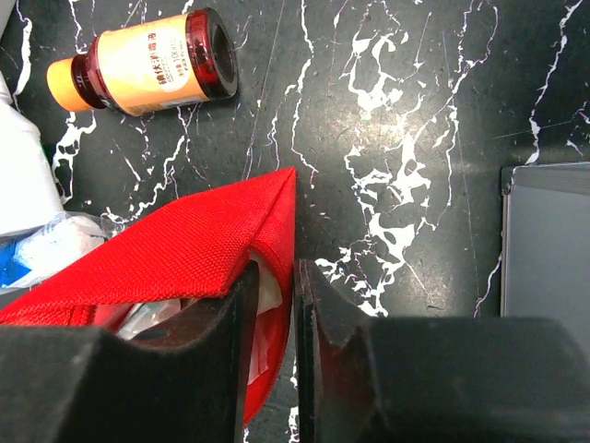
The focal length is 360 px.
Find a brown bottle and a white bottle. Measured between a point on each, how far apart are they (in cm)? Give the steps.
Brown bottle: at (171, 62), depth ≈ 17.7 cm
White bottle: at (29, 197), depth ≈ 21.7 cm
Offset across the image ≈ 11.8 cm
Depth offset = 21.7 − 17.7 = 4.0 cm
Total distance = √(offset across the image² + depth offset²) = √(11.8² + 4.0²) = 12.5 cm
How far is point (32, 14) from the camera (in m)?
0.229
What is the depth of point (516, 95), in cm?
19.5
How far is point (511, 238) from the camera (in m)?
0.197
